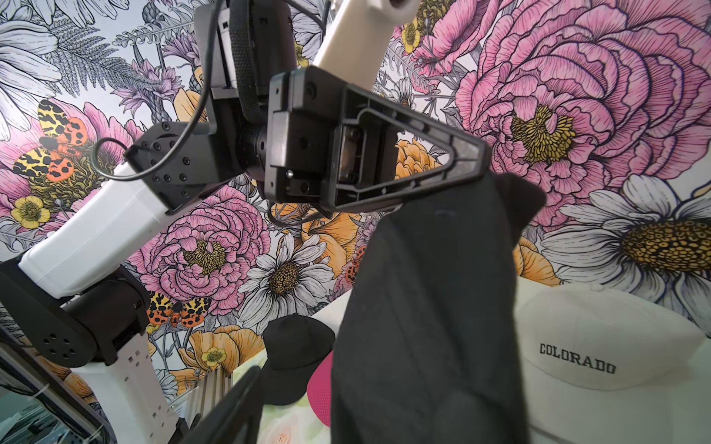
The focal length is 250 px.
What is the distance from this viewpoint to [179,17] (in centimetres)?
56.4

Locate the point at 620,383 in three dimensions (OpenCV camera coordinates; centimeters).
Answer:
(35.9, 18.6, 32.7)

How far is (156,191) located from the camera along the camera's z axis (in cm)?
22.0

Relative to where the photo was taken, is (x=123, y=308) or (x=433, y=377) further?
(x=123, y=308)

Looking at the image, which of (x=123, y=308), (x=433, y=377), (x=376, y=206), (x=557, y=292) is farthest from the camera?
(x=557, y=292)

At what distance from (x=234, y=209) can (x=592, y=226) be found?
0.761 m

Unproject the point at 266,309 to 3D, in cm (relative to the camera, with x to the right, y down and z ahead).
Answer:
(-25.0, 22.0, 75.2)

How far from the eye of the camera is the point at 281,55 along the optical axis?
196mm

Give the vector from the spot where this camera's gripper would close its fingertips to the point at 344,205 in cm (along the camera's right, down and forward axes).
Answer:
(-0.3, -6.5, 5.1)

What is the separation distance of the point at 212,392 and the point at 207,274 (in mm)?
282

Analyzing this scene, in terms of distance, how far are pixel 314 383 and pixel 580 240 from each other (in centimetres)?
56.3

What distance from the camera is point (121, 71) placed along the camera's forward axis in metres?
0.538

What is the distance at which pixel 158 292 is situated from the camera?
0.630 m

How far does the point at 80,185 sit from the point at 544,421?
36.69 inches

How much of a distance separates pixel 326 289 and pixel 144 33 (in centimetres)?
74.9

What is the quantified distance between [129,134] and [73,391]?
0.582 m

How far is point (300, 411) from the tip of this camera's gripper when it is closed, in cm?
50.2

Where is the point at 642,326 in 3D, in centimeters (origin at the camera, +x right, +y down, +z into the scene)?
(36.7, 10.9, 31.0)

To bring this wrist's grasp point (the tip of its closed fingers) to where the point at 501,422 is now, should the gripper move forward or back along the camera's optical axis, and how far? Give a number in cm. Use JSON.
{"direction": "back", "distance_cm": 3.2}

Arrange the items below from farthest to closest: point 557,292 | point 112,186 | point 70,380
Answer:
point 70,380 > point 557,292 > point 112,186

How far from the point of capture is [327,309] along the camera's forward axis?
752 millimetres

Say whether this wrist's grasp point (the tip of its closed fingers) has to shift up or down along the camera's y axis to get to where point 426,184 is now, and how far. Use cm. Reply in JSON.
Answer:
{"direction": "up", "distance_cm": 7.3}

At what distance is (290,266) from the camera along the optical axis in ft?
2.499

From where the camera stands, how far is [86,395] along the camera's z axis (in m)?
0.602

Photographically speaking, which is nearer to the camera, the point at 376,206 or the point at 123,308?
the point at 376,206

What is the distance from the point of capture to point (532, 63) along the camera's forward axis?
381 millimetres

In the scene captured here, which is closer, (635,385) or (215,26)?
(215,26)
